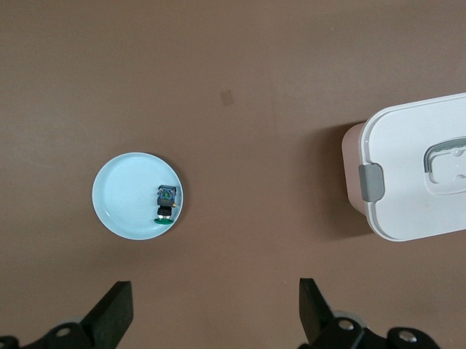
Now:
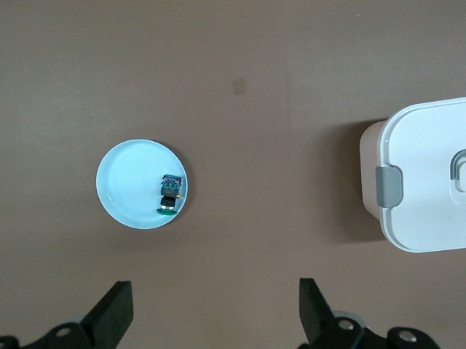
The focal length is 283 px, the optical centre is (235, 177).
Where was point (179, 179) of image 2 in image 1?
[174, 188]
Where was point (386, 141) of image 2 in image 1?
[366, 141]
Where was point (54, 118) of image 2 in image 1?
[47, 136]
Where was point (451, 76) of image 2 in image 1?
[418, 80]
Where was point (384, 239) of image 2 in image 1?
[370, 232]
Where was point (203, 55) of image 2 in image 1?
[191, 70]
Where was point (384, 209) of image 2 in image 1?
[368, 203]
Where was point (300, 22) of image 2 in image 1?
[280, 36]
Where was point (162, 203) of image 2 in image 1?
[158, 213]
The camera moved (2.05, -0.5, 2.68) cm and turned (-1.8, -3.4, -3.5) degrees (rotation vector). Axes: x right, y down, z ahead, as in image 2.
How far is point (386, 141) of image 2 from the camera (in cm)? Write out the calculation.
In image 1: (366, 141)
Lens distortion: small
Without the rotation = (366, 141) rotated by (1.8, 3.4, 3.5) degrees = (390, 140)
Shift in x = 390 - 386 = 4 px, too small to triangulate
Depth ~ 42.3 cm
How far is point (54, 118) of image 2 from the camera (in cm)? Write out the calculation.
In image 1: (47, 136)
Lens distortion: small
Without the rotation = (47, 136) rotated by (1.8, 3.4, 3.5) degrees = (72, 118)
Shift in x = 72 - 54 = 18 px
Pixels from centre = 72 - 235 = -163 px
Depth = (focal length * move right - pixels from centre * move ahead) / shift = (283 * 2.05 - (-163) * 2.68) / 18 = (580.15 - (-436.84)) / 18 = 1016.99 / 18 = 56.5 cm
